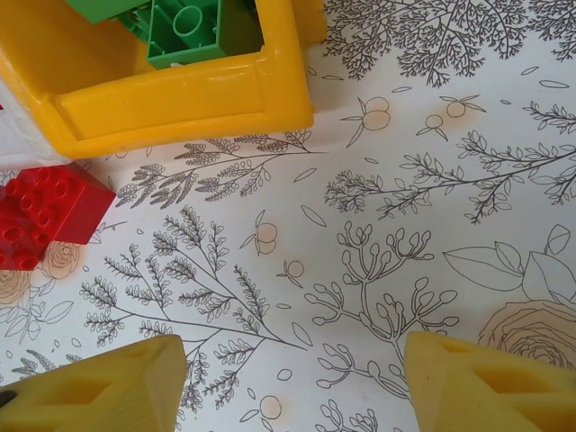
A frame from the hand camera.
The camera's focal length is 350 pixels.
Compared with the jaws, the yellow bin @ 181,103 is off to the left.
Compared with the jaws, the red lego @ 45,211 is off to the left.
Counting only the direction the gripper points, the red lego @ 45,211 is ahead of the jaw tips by 8.5 centimetres.
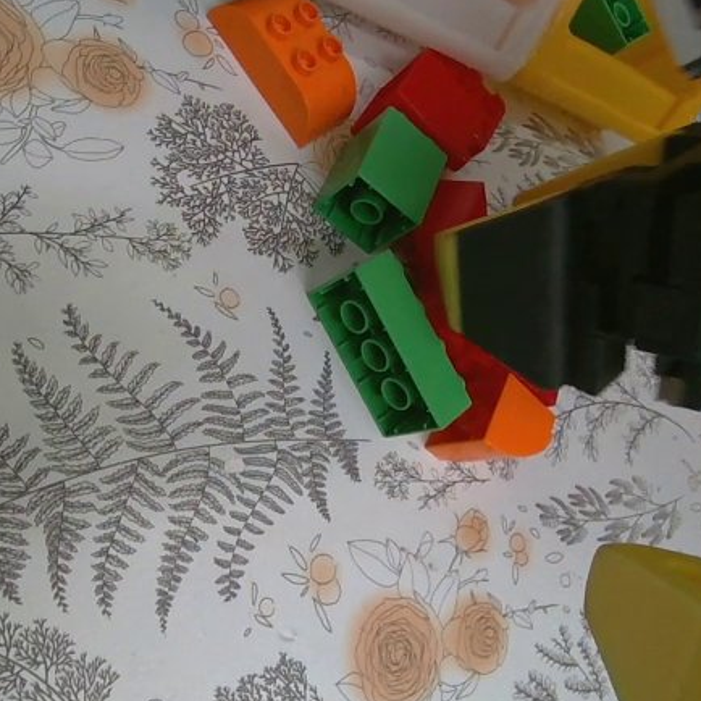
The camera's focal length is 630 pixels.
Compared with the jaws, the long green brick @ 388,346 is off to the right.
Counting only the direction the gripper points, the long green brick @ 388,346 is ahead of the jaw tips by 12.9 centimetres.
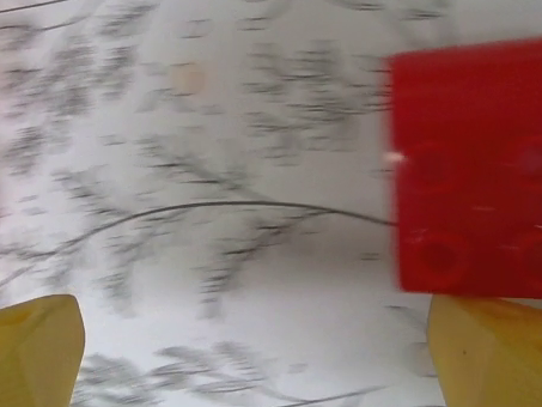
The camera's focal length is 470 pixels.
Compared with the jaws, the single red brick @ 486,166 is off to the right.
